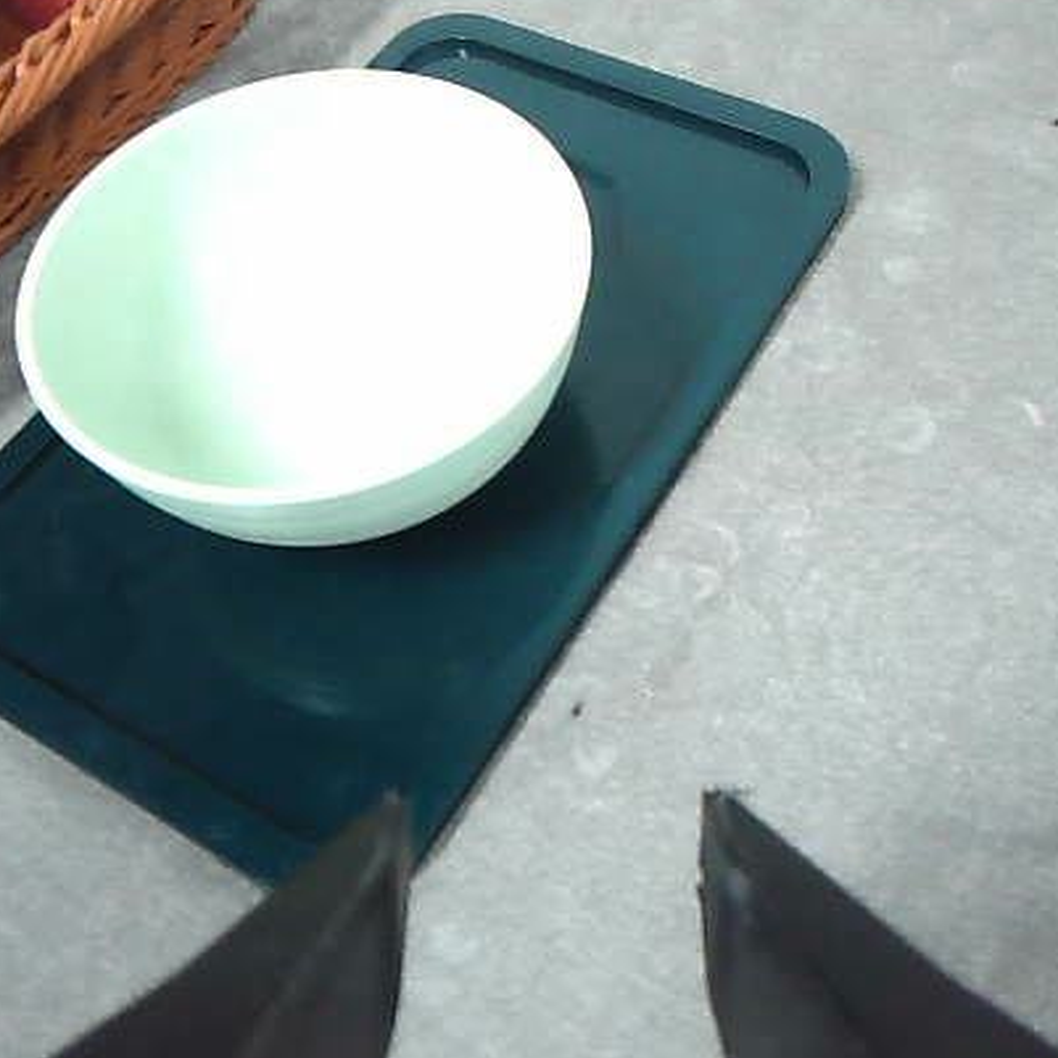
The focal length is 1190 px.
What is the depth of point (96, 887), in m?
0.27
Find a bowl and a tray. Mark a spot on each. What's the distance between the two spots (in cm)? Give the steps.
Bowl: at (302, 307), depth: about 32.9 cm
Tray: at (249, 689), depth: about 29.0 cm
Offset across the image: about 10.1 cm
Depth offset = 32.9 - 29.0 = 3.9 cm
Distance = sqrt(offset across the image^2 + depth offset^2) = sqrt(10.1^2 + 3.9^2) = 10.8 cm
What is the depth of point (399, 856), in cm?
11.2
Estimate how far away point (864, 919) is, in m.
0.10
